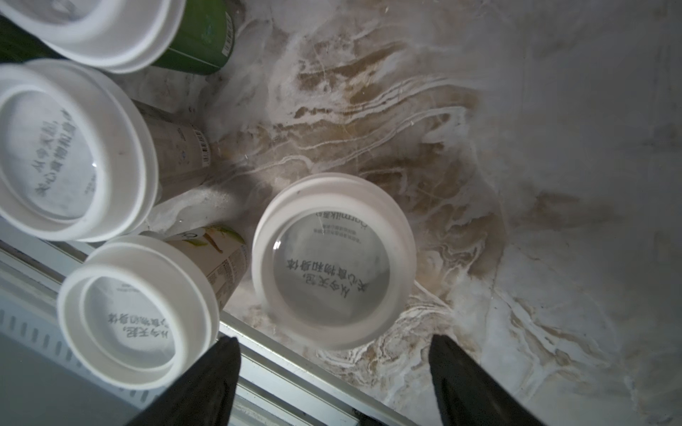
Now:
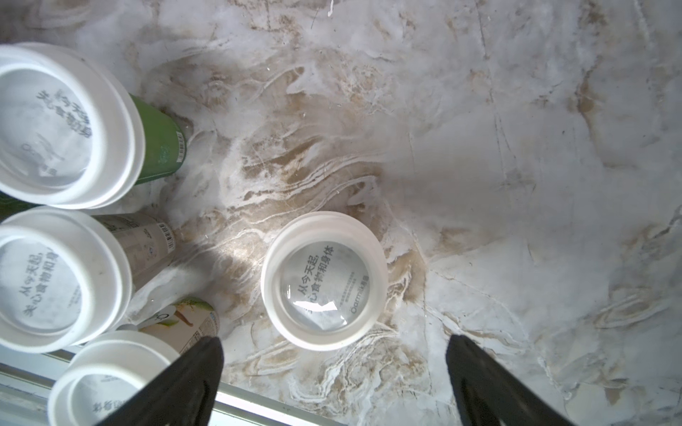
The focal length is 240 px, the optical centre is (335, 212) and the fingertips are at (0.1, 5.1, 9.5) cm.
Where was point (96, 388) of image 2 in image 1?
[112, 297]
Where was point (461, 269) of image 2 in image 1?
[553, 249]
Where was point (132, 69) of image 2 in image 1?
out of view
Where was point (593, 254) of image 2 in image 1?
out of view
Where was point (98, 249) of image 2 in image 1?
[121, 123]
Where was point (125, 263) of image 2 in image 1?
[152, 155]
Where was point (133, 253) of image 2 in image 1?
[163, 148]
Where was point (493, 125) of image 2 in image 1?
[655, 54]
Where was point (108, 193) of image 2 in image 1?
[130, 52]
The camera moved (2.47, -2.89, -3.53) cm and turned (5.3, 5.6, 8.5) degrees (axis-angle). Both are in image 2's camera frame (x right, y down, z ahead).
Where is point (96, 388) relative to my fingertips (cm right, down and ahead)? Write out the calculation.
Match in image 1: (112, 297)
Lens distortion: small
Corrected for the turn = (112, 297) rotated by (-5.3, -5.6, -8.5) degrees = (71, 373)
Shift in x = 71 − 96 = -25 px
Pixels from centre = 71 − 335 = -264 px
Depth = (focal length × move right − pixels from centre × move ahead) / shift = (240 × 2.47 − (-264) × (-3.53)) / (-25) = (592.8 − 931.92) / (-25) = -339.12 / (-25) = 13.6 cm
Right of the camera ≈ -13.6 cm
Down from the camera ≈ 9.4 cm
Offset = (right, down, depth) − fingertips = (-13.6, 9.4, 13.6) − (0.1, 5.1, 9.5) = (-13.7, 4.3, 4.1) cm
Would the fingertips close on that exact spot? no
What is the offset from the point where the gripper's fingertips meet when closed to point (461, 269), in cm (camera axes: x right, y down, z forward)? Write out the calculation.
Match in image 1: (553, 249)
Lens distortion: small
Corrected for the turn = (553, 249) rotated by (-5.3, -5.6, -8.5) degrees = (520, 239)
Shift in x = 520 − 461 = 59 px
Pixels from centre = 520 − 335 = 185 px
Depth = (focal length × move right − pixels from centre × move ahead) / shift = (240 × 2.47 − 185 × (-3.53)) / 59 = (592.8 − (-653.05)) / 59 = 1245.85 / 59 = 21.1 cm
Right of the camera ≈ 11.1 cm
Down from the camera ≈ 4.7 cm
Offset = (right, down, depth) − fingertips = (11.1, 4.7, 21.1) − (0.1, 5.1, 9.5) = (11.0, -0.4, 11.6) cm
Would the fingertips close on that exact spot? no
